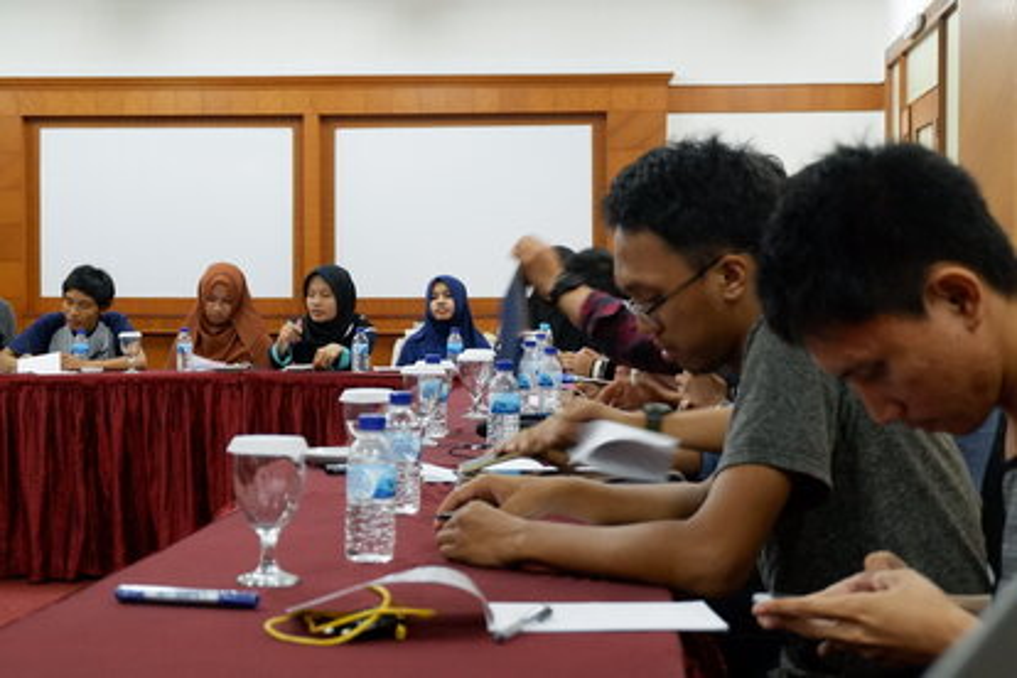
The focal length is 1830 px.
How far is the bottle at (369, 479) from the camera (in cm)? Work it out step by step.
Edges: (373, 413), (369, 563)
Actual size ≈ 17.7 cm
Size in the image = √((373 - 369)² + (563 - 413)²) = 150 px
Distance from the camera = focal length · actual size / size in the image = 1830 · 17.7 / 150 = 215.9 cm
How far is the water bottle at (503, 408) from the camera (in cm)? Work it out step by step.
Edges: (507, 359), (498, 446)
Actual size ≈ 17.5 cm
Size in the image = √((507 - 498)² + (446 - 359)²) = 87 px
Distance from the camera = focal length · actual size / size in the image = 1830 · 17.5 / 87 = 368.1 cm
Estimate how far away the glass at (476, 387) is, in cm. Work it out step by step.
Edges: (475, 348), (475, 420)
Actual size ≈ 18.0 cm
Size in the image = 420 - 348 = 72 px
Distance from the camera = focal length · actual size / size in the image = 1830 · 18.0 / 72 = 457.5 cm
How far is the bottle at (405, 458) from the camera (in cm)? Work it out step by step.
Edges: (399, 390), (413, 515)
Actual size ≈ 17.7 cm
Size in the image = √((413 - 399)² + (515 - 390)²) = 126 px
Distance from the camera = focal length · actual size / size in the image = 1830 · 17.7 / 126 = 257.1 cm
